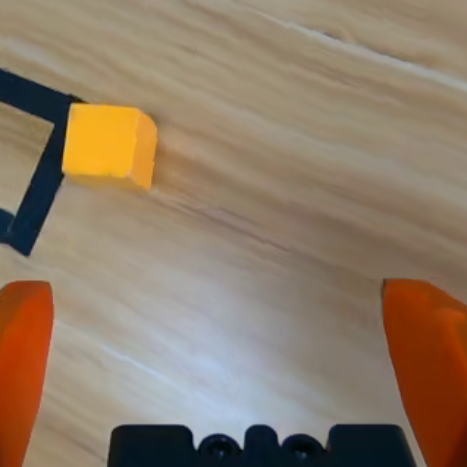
**Question:** Depth reading at the yellow cube?
**Answer:** 31.0cm

**Question:** Depth reading at the black tape square?
**Answer:** 36.2cm

**Question:** How wide is the yellow cube, for grasping purposes?
**Answer:** 4.9cm

**Question:** distance from the black tape square at (16, 229) to the yellow cube at (109, 138)?
**Answer:** 9.6cm

